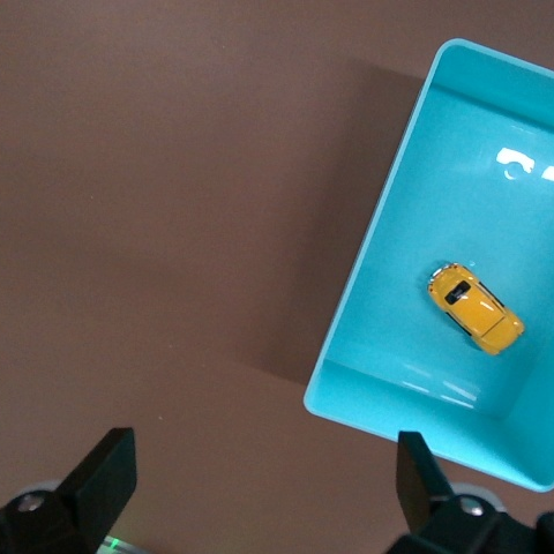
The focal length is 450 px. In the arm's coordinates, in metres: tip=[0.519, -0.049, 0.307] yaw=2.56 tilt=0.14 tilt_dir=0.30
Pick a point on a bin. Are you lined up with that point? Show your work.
Bin: pixel (372, 277)
Spot straight below the gripper: (313, 268)
Error right in the picture: about 0.062 m
Error up in the picture: about -0.010 m
Picture right, in the arm's axes = (cos(yaw), sin(yaw)) = (cos(2.56), sin(2.56)) = (-0.836, 0.549)
Picture up, in the arm's axes = (-sin(yaw), cos(yaw)) = (-0.549, -0.836)
Move = error right * picture right + error up * picture up = 0.062 * (-0.836, 0.549) + (-0.010) * (-0.549, -0.836) = (-0.046, 0.042) m
New position = tip + move = (0.519, -0.049) + (-0.046, 0.042) = (0.473, -0.007) m
Distance to move = sqrt((-0.046)^2 + 0.042^2) = 0.062 m
Lined up (within 0.02 m)? 0.062 >= 0.02, so no
